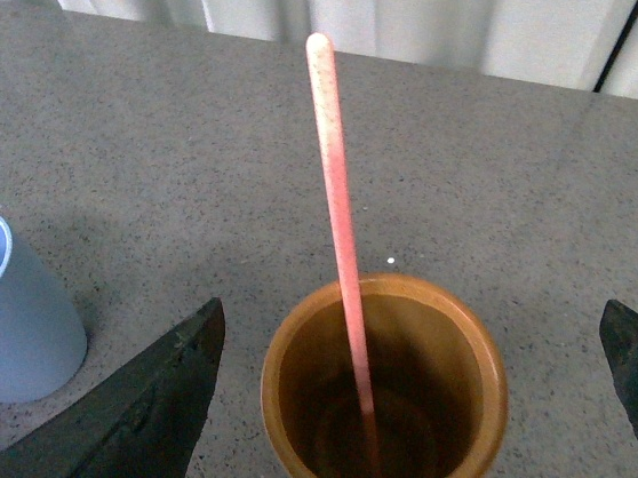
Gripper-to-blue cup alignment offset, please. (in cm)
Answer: Left: 17.2 cm, down: 9.7 cm.
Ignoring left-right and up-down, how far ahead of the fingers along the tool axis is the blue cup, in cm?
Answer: 9.0 cm.
